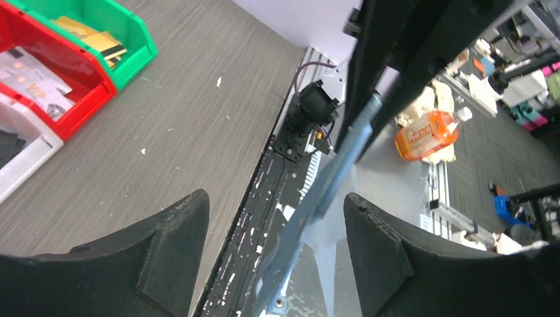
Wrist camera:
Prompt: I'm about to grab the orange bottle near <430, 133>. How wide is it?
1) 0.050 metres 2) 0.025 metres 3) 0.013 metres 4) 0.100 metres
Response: 4

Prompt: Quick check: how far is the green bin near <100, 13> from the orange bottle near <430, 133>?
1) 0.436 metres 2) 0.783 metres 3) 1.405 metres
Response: 2

